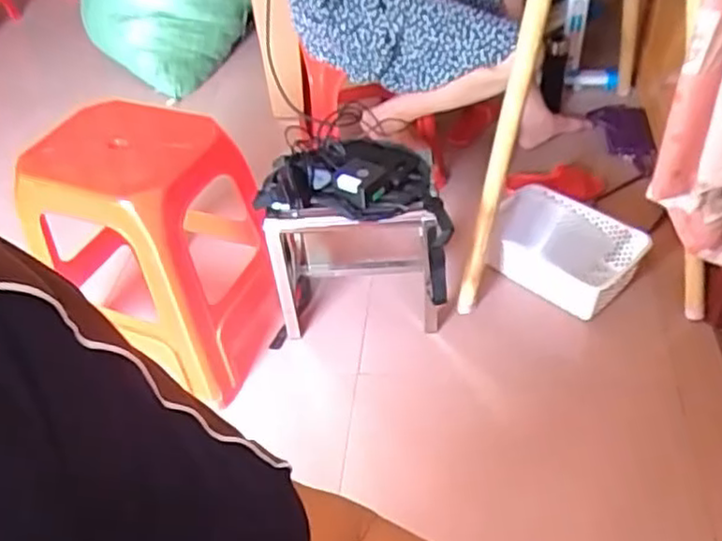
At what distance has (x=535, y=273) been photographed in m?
1.49

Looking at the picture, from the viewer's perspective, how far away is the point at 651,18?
201.6 cm

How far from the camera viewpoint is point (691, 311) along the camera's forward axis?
1.44 metres

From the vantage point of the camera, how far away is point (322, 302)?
1.52 metres

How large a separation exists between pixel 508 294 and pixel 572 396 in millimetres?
261

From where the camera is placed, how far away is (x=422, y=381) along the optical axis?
1392 mm

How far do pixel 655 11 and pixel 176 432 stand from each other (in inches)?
81.27

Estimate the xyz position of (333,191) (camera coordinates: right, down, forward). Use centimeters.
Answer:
(-4.9, -14.3, 125.6)

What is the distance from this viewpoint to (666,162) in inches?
48.99

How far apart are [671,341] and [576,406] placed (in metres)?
0.25

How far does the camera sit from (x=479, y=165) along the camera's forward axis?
74.18 inches

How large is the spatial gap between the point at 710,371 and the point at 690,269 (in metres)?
0.20

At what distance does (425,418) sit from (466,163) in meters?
0.81

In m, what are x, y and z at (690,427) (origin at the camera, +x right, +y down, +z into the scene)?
(0.608, 0.289, 1.287)

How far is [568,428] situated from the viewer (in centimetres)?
133.7

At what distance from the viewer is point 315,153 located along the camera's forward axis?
132.9cm

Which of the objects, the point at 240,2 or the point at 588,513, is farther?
the point at 240,2

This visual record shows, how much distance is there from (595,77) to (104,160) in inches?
58.71

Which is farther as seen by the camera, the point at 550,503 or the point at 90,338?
the point at 550,503

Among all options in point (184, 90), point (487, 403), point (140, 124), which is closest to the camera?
point (140, 124)

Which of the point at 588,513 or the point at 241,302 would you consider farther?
the point at 241,302

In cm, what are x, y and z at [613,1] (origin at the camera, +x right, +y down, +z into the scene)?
(80.9, -86.1, 223.1)

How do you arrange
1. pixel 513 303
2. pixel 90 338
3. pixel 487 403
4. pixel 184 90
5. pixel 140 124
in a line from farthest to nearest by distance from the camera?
pixel 184 90, pixel 513 303, pixel 487 403, pixel 140 124, pixel 90 338
